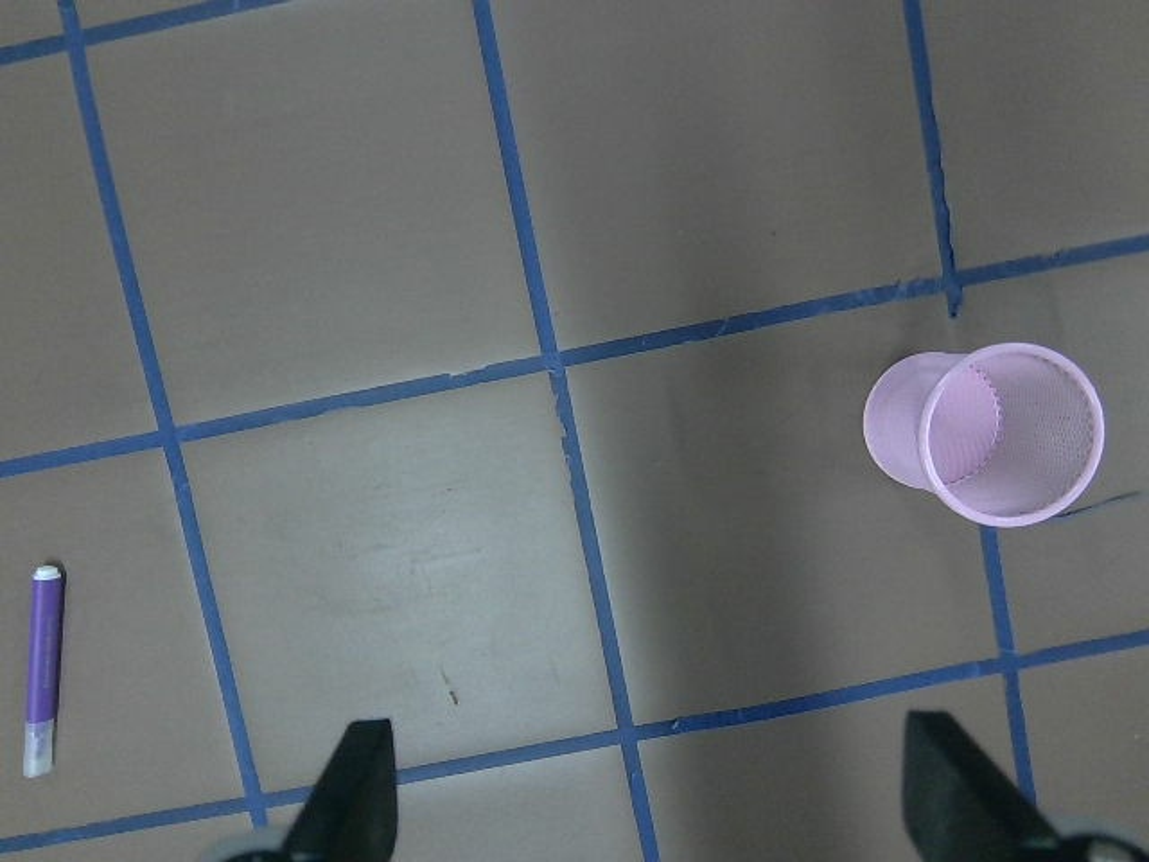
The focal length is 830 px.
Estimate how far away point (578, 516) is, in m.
0.512
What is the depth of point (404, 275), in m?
0.499
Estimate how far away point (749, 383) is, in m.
0.503
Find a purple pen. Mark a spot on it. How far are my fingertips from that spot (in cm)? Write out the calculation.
Where the fingertips would meet: at (643, 732), depth ≈ 16.0 cm
Purple pen: at (45, 582), depth ≈ 51.1 cm
Ahead = object depth − fingertip depth = 51.1 − 16.0 = 35.1 cm
Right of the fingertips ≈ -34.1 cm
Down from the fingertips ≈ 3.4 cm
Straight-line distance = √(ahead² + right² + down²) = √(35.1² + (-34.1)² + 3.4²) = 49.1 cm
